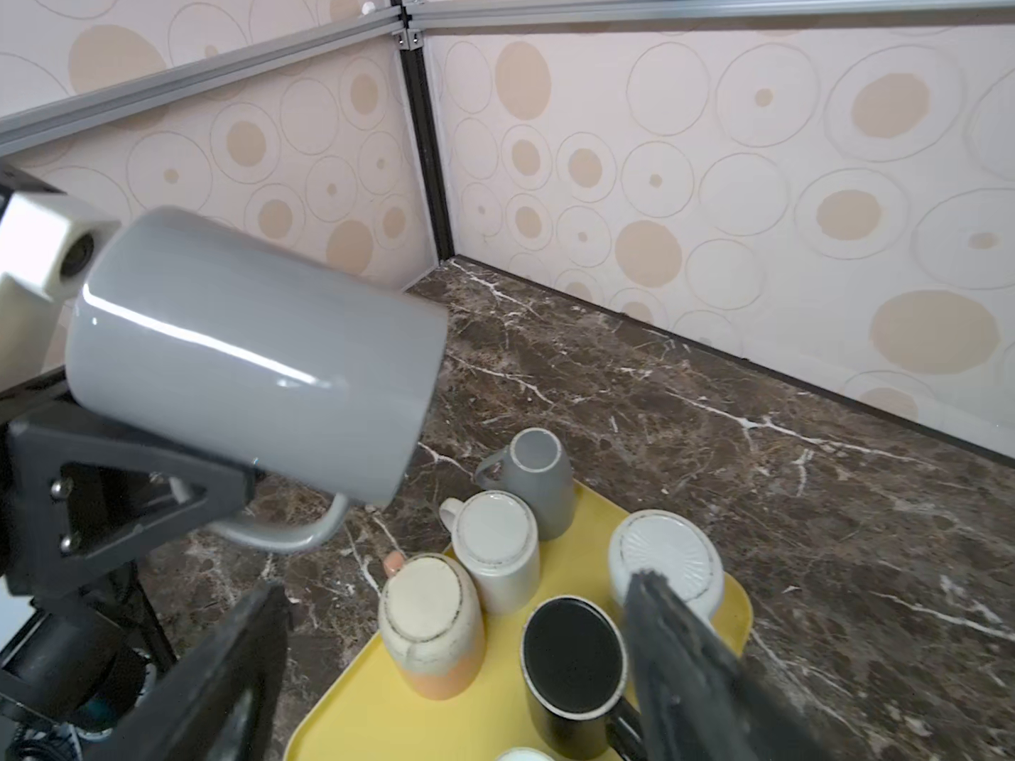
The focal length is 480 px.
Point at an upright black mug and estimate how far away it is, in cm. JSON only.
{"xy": [574, 653], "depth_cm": 36.2}
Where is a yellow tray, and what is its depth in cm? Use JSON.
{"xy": [352, 713], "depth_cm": 43.3}
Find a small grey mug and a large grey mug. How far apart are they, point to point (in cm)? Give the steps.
Small grey mug: pixel (537, 470), depth ≈ 47.2 cm
Large grey mug: pixel (249, 358), depth ≈ 16.2 cm
Offset in the image plane ≈ 19.3 cm
Depth offset = 47.2 − 16.2 = 31.0 cm
Distance = √(offset in the image plane² + depth offset²) = √(19.3² + 31.0²) = 36.5 cm
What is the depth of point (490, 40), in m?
0.734
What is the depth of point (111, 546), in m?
0.183
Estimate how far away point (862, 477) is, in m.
0.530
